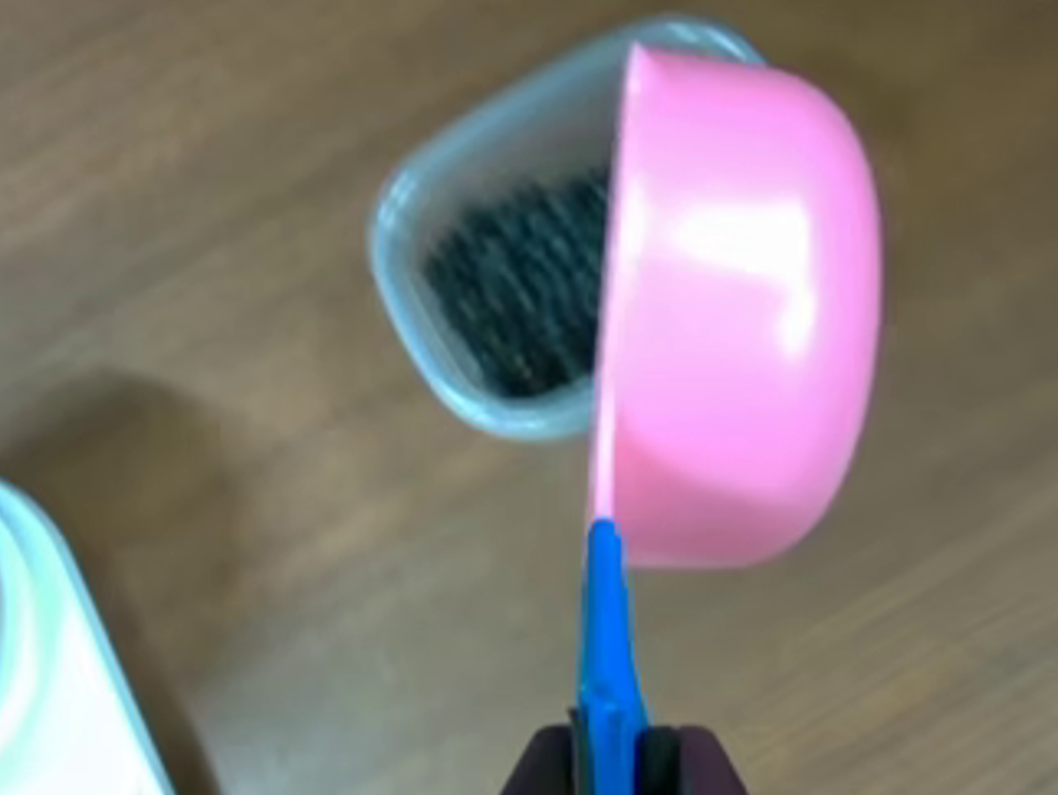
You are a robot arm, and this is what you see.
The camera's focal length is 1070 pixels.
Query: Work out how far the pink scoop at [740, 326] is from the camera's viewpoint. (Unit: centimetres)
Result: It's roughly 12.7 centimetres from the lens.
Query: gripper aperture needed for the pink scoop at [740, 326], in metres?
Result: I'd estimate 0.034 metres.
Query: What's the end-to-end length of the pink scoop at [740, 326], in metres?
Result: 0.064 metres end to end.
